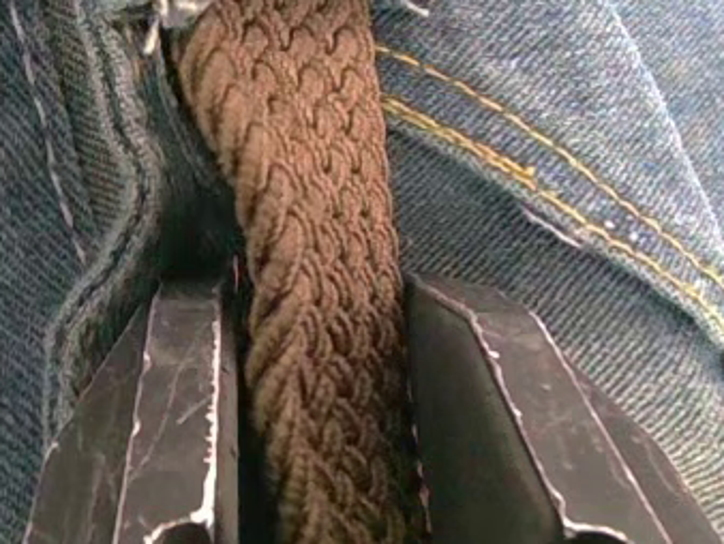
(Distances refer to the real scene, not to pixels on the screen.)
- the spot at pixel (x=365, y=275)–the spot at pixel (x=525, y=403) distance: 23 millimetres
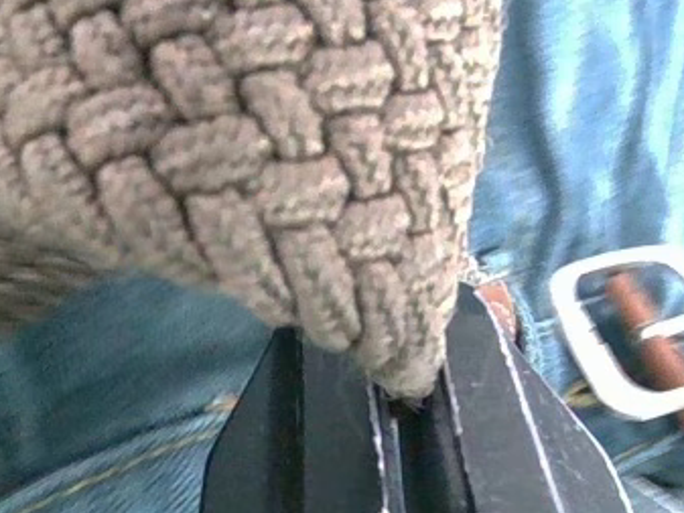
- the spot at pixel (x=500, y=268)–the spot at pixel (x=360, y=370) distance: 123 millimetres
